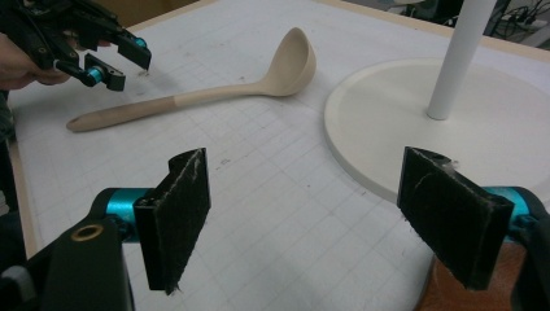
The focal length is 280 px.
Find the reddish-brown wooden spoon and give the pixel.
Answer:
[476,296]

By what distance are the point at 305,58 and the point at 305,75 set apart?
0.020 meters

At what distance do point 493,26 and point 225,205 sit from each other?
1.699 metres

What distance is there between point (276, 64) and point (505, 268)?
282 millimetres

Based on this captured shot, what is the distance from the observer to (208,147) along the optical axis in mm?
283

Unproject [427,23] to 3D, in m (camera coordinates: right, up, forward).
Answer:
(0.223, 0.192, 0.410)

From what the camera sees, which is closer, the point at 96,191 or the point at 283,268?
the point at 283,268

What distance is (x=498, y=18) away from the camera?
133.8 cm

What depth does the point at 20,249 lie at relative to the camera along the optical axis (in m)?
0.282

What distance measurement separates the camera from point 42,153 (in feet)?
1.018

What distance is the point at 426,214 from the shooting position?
0.288 feet

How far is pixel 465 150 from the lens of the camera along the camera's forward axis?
226 mm

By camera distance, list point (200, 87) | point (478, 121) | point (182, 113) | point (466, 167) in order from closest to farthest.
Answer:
point (466, 167), point (478, 121), point (182, 113), point (200, 87)

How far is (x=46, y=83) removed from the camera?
1.110 feet

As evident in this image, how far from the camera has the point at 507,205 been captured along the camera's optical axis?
0.210 feet

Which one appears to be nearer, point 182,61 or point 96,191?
point 96,191

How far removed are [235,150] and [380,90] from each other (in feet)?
0.538

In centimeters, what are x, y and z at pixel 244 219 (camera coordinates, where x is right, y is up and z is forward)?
(-2.4, -5.1, 22.1)
